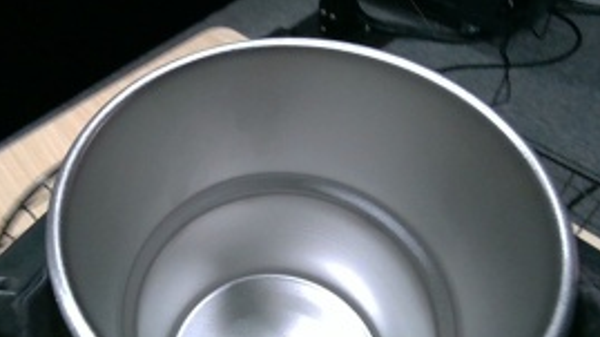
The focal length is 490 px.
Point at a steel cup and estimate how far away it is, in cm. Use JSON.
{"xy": [311, 244], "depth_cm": 11.3}
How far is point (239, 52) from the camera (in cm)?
8.5
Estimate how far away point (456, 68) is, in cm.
149.0
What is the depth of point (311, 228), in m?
0.111
